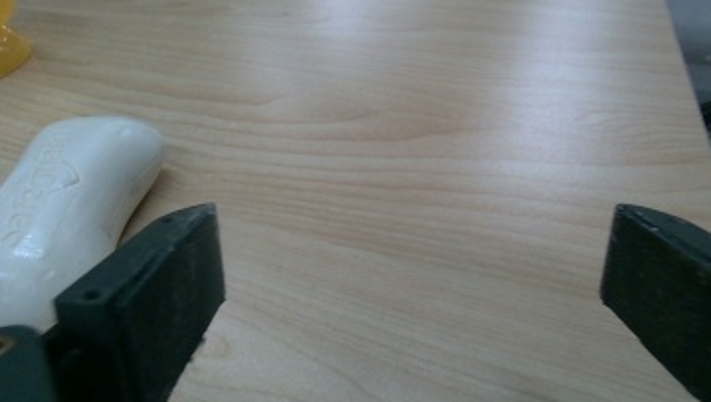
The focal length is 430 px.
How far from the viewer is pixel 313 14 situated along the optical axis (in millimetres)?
297

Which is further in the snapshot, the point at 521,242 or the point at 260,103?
the point at 260,103

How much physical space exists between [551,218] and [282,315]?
0.10 metres

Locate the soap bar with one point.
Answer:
(42,216)

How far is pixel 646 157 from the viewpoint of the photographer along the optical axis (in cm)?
17.0

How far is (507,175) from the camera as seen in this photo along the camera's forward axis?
0.17m

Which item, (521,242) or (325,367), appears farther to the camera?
(521,242)

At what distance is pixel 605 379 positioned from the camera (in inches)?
4.40

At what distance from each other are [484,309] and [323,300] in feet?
0.16

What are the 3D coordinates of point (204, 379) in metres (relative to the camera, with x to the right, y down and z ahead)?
(-0.042, 0.050, 0.124)

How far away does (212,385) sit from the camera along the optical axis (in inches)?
4.81

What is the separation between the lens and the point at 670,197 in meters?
0.15

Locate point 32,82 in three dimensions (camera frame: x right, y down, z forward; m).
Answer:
(-0.189, -0.070, 0.260)

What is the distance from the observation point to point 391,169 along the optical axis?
0.585ft

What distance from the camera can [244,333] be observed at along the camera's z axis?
132 millimetres

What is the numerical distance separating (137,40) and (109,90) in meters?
0.06

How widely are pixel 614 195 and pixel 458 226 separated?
2.44 inches

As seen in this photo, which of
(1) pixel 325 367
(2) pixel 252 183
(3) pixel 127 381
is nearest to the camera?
(3) pixel 127 381
